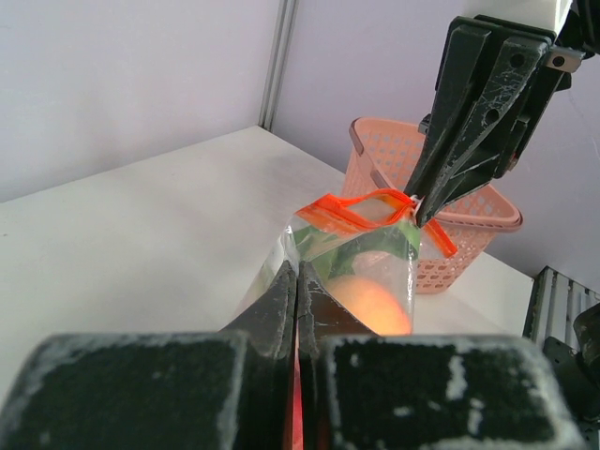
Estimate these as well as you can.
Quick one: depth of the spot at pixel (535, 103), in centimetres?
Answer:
23.8
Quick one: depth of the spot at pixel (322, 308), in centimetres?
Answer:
9.5
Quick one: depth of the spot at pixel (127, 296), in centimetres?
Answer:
44.9
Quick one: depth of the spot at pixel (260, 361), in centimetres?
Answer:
4.2
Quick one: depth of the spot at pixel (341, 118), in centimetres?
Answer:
84.9
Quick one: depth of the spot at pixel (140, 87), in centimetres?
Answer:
62.3
